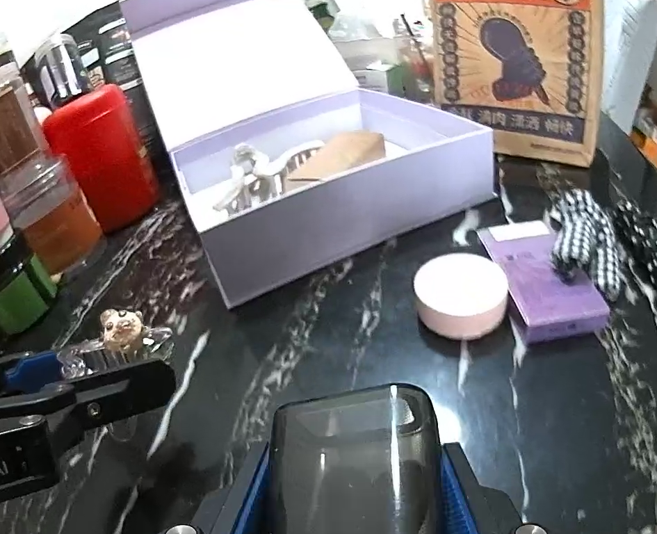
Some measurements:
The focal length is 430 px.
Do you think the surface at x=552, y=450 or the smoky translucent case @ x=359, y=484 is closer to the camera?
The smoky translucent case @ x=359, y=484.
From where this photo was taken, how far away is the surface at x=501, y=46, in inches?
12.8 in.
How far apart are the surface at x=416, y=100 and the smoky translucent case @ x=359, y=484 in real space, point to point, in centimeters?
53.2 cm.
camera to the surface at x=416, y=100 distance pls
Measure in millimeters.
531 mm.
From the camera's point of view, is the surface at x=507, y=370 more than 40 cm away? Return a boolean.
False
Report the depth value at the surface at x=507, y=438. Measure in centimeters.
16.2 cm.
